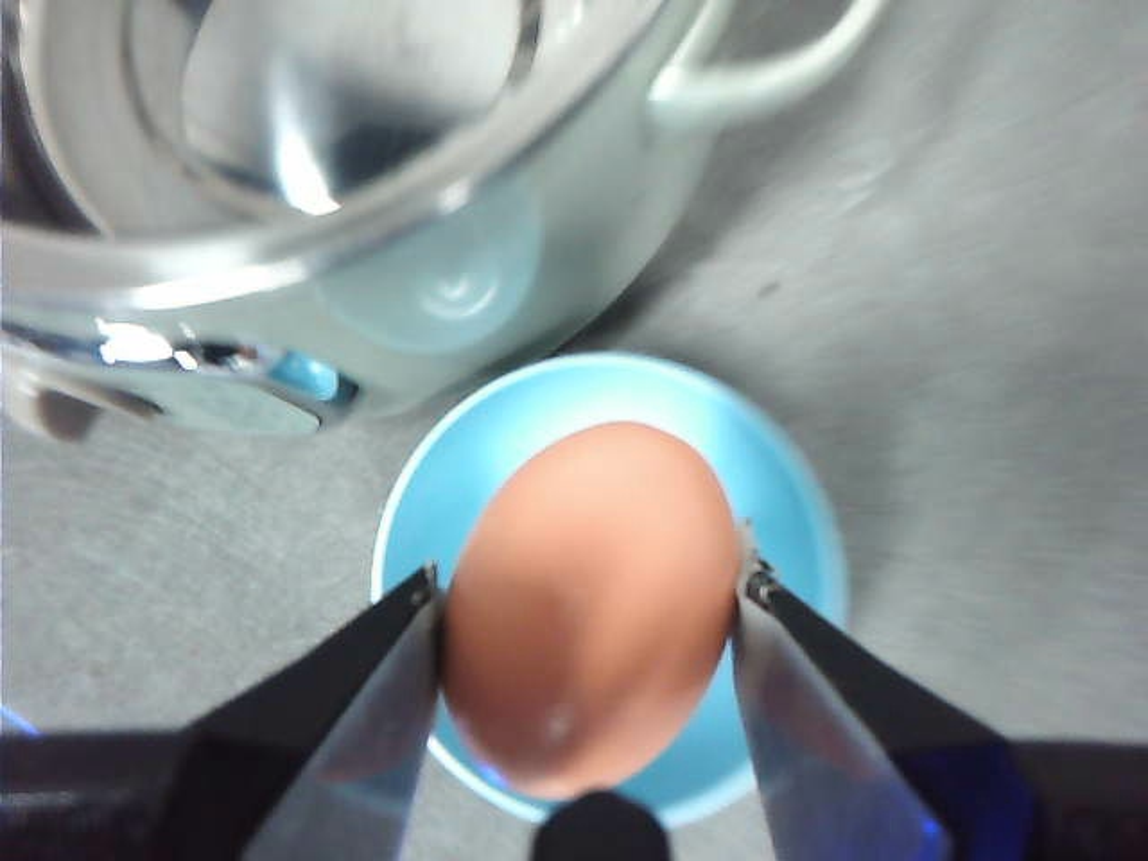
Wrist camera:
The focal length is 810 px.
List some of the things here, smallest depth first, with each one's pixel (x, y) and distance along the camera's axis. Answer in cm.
1. stainless steel pot: [140, 280], 14.9 cm
2. blue bowl: [431, 510], 22.9 cm

